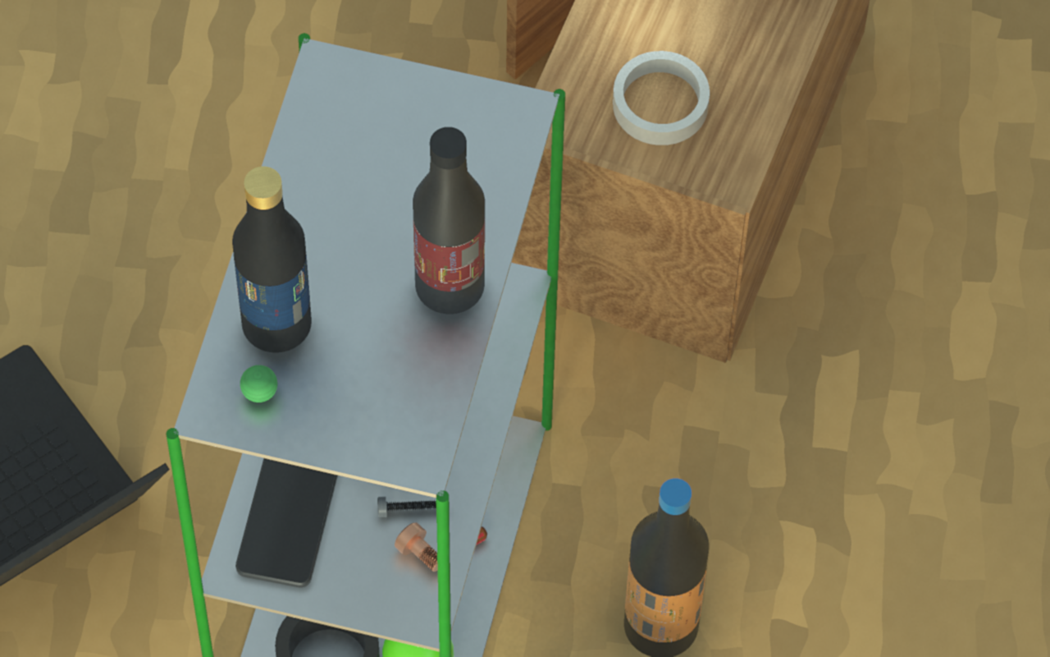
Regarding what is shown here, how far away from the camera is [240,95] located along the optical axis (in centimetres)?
398.2

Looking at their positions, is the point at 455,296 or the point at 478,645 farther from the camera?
the point at 478,645

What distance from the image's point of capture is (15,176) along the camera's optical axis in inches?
154.69

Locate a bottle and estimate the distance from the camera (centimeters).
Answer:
[666,576], 350.1 centimeters

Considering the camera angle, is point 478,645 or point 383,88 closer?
point 383,88

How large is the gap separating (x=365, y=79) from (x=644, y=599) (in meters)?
0.64

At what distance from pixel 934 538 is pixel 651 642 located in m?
0.32

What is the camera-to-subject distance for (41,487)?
12.259 feet

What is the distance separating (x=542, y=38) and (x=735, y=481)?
555 mm

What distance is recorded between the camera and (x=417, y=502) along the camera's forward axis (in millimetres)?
3372

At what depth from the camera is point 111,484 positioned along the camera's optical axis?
3740 mm

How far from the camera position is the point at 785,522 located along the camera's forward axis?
12.278ft

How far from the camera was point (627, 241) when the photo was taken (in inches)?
145.30

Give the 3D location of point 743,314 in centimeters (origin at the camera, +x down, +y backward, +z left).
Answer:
(-1.4, -380.9, -22.8)

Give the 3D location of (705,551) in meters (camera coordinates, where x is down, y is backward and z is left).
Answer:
(0.214, -3.512, -0.173)

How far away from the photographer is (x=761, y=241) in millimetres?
3746

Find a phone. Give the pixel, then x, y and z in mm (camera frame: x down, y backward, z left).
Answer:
(285, 524), at (181, -3366, 221)

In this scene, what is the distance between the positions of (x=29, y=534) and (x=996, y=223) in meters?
1.08

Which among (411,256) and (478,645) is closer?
(411,256)
